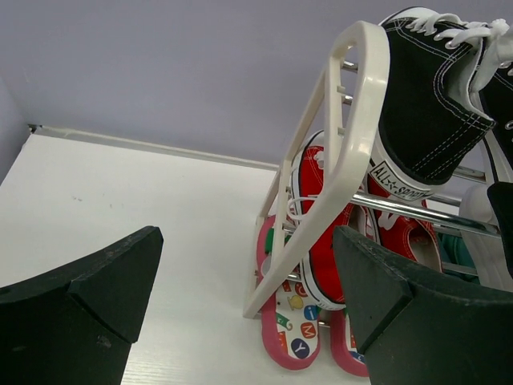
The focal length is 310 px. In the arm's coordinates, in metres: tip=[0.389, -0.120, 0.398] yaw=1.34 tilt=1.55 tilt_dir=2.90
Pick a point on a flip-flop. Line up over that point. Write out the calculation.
Flip-flop: pixel (289, 313)
Where the gripper would land: (192, 368)
Offset right in the picture ≈ 0.127 m
Offset up in the picture ≈ 0.065 m
Picture right, in the arm's axes = (cos(yaw), sin(yaw)) = (cos(1.34), sin(1.34)) = (0.229, 0.973)
Picture up, in the arm's axes = (-sin(yaw), cos(yaw)) = (-0.973, 0.229)
Move = offset right * picture right + offset up * picture up = 0.127 * (0.229, 0.973) + 0.065 * (-0.973, 0.229) = (-0.034, 0.138) m
New position = tip + move = (0.389, -0.120) + (-0.034, 0.138) = (0.355, 0.018) m
Length of the move = sqrt((-0.034)^2 + 0.138^2) = 0.142 m
Lined up already (within 0.02 m)? 0.142 >= 0.02, so no
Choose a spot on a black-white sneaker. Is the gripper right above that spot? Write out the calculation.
Black-white sneaker: pixel (431, 124)
Where the gripper would land: (192, 368)
Offset right in the picture ≈ 0.112 m
Offset up in the picture ≈ 0.076 m
Picture right, in the arm's axes = (cos(yaw), sin(yaw)) = (cos(1.34), sin(1.34)) = (0.229, 0.973)
Picture up, in the arm's axes = (-sin(yaw), cos(yaw)) = (-0.973, 0.229)
Move = offset right * picture right + offset up * picture up = 0.112 * (0.229, 0.973) + 0.076 * (-0.973, 0.229) = (-0.048, 0.126) m
New position = tip + move = (0.389, -0.120) + (-0.048, 0.126) = (0.341, 0.006) m
Length of the move = sqrt((-0.048)^2 + 0.126^2) = 0.135 m
Lined up (within 0.02 m)? 0.135 >= 0.02, so no
